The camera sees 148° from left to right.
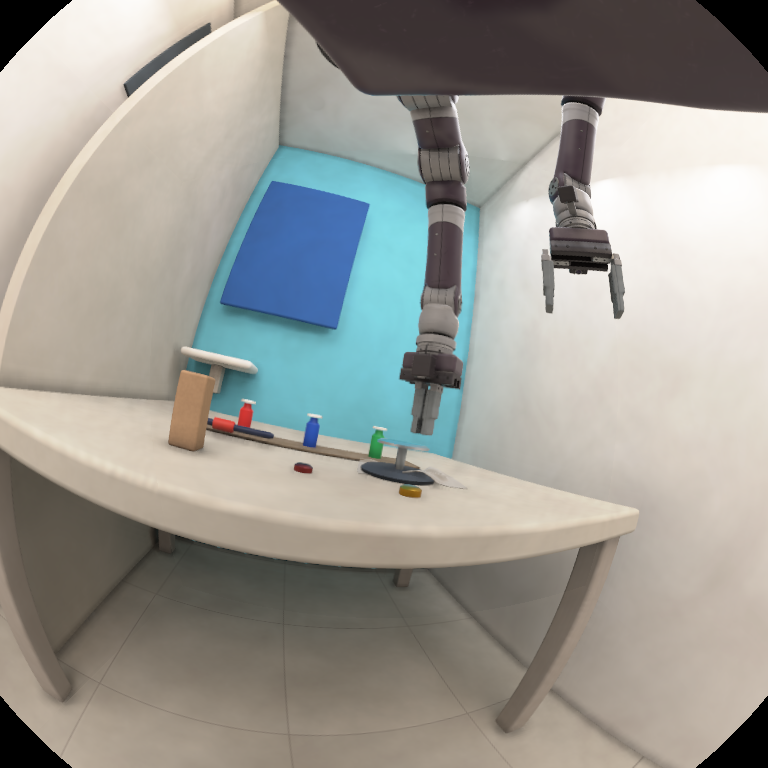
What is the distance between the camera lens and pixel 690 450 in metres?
0.44

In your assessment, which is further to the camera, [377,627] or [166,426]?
[377,627]

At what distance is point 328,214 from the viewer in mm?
1424

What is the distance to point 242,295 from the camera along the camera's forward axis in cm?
127.5

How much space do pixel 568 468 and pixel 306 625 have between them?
1102 mm

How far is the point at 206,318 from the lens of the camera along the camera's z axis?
51.08 inches

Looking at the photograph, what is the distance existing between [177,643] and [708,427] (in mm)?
1578

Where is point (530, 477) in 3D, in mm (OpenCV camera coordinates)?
(560, 358, 1008)

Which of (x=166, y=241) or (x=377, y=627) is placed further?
(x=377, y=627)

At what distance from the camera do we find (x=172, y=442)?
0.37 m

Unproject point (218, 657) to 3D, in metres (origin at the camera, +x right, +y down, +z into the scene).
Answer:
(-0.498, 0.823, 0.523)

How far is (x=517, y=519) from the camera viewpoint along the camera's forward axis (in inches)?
14.27

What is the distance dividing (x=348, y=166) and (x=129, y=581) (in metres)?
2.47

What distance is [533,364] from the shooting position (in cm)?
113.6

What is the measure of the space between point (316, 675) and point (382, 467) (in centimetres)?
74.4

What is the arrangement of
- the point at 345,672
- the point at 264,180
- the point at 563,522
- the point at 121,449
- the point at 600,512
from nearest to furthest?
the point at 121,449, the point at 563,522, the point at 600,512, the point at 345,672, the point at 264,180

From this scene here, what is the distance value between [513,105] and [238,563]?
2.66m

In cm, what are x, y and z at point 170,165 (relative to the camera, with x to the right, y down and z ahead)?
(-65.9, -67.4, 57.3)

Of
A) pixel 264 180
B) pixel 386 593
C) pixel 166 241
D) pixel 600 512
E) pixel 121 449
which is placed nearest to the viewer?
pixel 121 449

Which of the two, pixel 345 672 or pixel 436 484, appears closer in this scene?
pixel 436 484

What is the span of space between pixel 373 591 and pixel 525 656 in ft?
2.52

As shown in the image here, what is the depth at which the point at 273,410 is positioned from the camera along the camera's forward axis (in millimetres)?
1368

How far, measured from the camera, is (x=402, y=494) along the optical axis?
17.12 inches
